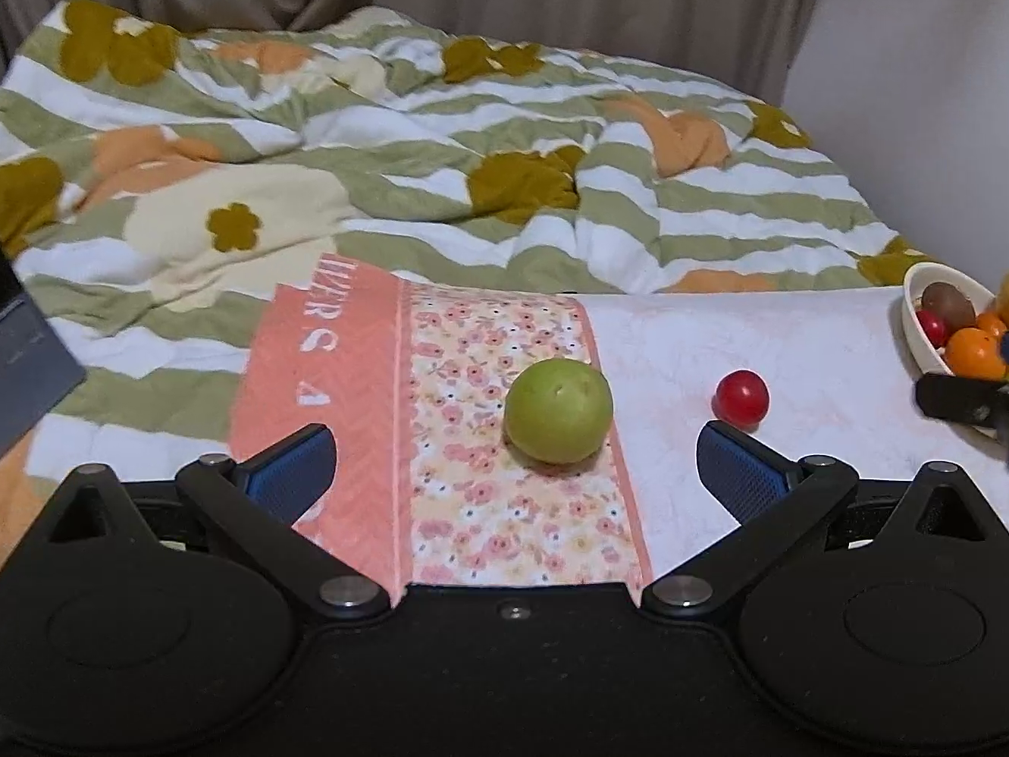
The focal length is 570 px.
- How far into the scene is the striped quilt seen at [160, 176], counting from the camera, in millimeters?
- Close to 614 mm.
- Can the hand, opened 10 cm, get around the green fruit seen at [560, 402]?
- yes
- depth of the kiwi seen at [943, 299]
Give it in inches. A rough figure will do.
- About 15 in from the camera.
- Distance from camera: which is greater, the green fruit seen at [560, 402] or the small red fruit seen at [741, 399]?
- The small red fruit is more distant.
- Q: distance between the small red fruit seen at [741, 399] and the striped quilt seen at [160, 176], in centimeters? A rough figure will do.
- Straight line: 70 cm.
